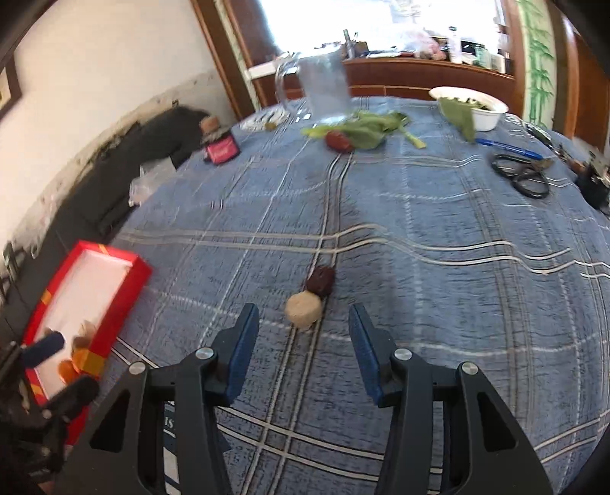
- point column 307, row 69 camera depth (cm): 28.1
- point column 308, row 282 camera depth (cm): 16.7
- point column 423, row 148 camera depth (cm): 26.3
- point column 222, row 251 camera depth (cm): 22.5
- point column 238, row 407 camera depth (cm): 12.4
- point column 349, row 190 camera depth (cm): 20.7
